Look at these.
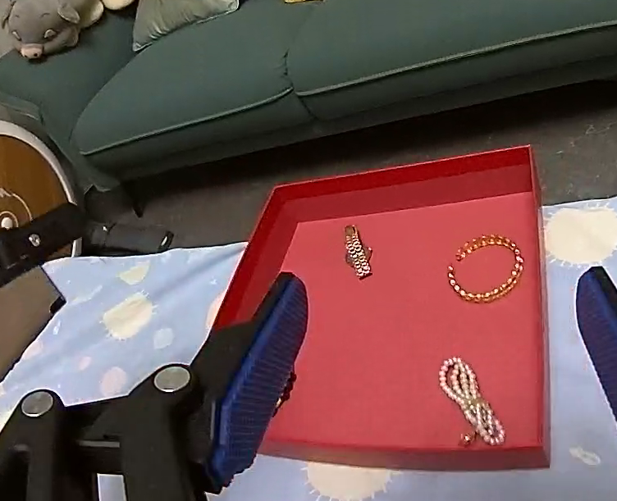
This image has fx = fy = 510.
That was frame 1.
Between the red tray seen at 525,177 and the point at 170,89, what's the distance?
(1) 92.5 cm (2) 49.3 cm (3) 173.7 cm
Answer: 1
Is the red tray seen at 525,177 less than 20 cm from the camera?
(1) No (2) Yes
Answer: 1
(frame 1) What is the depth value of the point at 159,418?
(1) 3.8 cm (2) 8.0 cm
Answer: 2
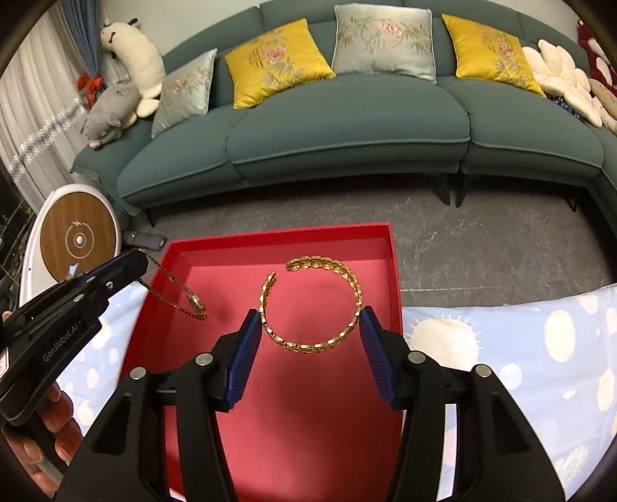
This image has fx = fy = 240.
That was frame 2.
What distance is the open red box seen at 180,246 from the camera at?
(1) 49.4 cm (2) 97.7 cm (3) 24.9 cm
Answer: 3
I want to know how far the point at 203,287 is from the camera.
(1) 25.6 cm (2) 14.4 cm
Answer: 1
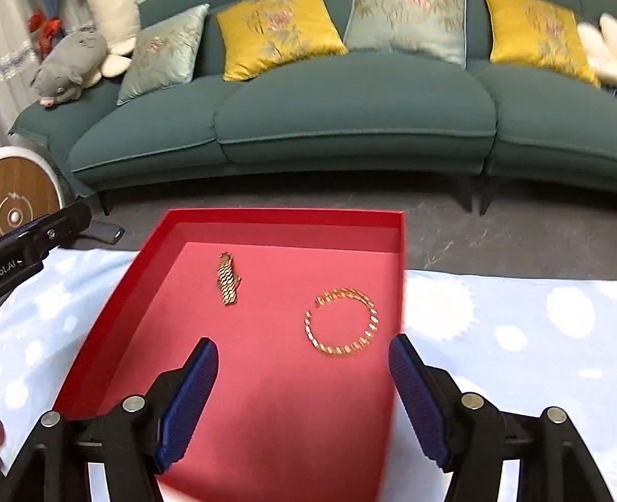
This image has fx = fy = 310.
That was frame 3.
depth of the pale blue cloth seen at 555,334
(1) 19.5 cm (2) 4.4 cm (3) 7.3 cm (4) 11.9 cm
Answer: 1
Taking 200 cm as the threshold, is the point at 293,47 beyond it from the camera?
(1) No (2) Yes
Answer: 1
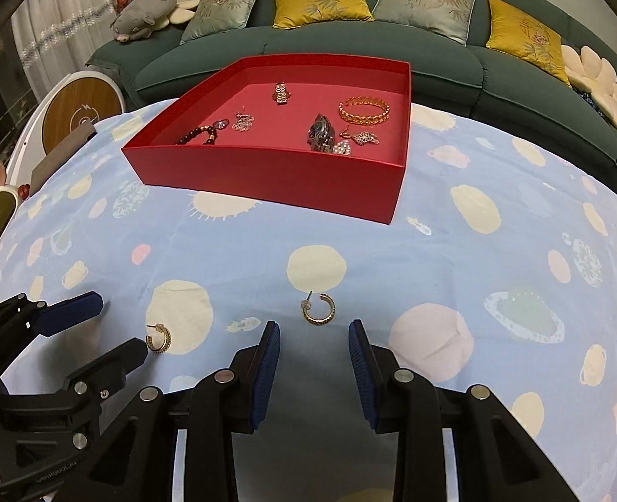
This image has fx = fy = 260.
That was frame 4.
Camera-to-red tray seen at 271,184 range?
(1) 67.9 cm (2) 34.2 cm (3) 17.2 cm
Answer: 3
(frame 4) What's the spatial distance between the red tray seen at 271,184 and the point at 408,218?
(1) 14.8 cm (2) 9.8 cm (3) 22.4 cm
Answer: 2
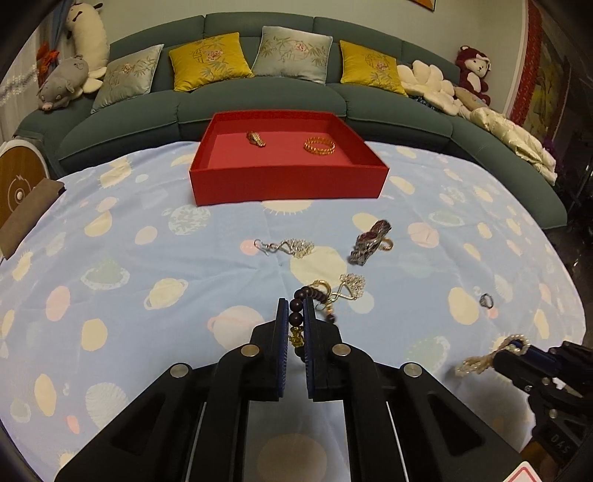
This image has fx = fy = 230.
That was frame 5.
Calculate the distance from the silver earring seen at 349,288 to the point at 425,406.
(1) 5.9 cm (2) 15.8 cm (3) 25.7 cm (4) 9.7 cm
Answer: 2
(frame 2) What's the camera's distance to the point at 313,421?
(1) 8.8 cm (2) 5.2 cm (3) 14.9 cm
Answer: 3
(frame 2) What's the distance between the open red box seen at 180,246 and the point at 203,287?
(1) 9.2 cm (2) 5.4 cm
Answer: 2
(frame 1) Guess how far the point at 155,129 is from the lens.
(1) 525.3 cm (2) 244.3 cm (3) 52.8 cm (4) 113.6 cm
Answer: 4
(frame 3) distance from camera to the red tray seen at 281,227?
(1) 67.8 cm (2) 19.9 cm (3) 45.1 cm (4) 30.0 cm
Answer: 4
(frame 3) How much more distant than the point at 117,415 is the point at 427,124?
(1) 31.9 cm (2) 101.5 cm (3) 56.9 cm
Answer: 3
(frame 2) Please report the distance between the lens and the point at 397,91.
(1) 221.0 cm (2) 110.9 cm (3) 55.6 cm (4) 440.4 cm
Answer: 3
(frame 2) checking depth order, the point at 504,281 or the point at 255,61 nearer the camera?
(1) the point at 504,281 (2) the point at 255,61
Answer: 1
